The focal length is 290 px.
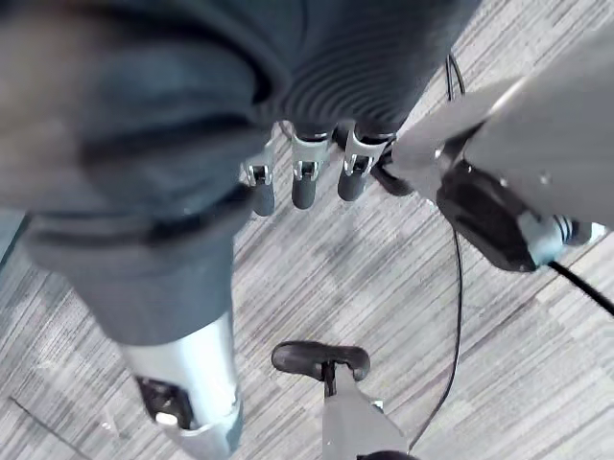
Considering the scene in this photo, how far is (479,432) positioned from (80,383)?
0.847m

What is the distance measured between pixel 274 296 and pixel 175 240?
519 millimetres

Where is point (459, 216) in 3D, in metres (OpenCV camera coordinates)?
(0.066, -0.011, 0.119)

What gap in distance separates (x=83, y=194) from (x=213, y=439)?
0.230 ft

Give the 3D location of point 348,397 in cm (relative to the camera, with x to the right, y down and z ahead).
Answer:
(7.5, 23.5, 44.3)

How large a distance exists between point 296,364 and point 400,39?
1.878 feet

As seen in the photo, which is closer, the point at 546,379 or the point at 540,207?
the point at 540,207

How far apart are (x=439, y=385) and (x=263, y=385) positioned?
359mm

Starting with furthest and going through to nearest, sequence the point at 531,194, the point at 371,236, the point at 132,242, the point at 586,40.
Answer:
1. the point at 371,236
2. the point at 531,194
3. the point at 586,40
4. the point at 132,242

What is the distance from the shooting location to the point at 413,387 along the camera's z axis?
589 millimetres

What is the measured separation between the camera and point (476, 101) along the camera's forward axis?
0.122 metres

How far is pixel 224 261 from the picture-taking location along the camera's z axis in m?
0.064

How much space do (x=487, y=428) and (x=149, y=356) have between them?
2.562 feet

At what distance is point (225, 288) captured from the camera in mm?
69

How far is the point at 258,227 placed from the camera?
53.5cm

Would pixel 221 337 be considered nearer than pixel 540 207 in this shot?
Yes

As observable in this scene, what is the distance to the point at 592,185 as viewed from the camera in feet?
0.249

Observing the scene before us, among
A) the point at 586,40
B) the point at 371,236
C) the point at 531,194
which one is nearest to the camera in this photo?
the point at 586,40

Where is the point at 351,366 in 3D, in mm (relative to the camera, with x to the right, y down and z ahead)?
(100, 237, 556)

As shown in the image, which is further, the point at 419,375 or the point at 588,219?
the point at 419,375

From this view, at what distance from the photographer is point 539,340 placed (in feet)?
1.845

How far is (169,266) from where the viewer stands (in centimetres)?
5.2

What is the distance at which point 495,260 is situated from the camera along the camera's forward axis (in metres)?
0.118
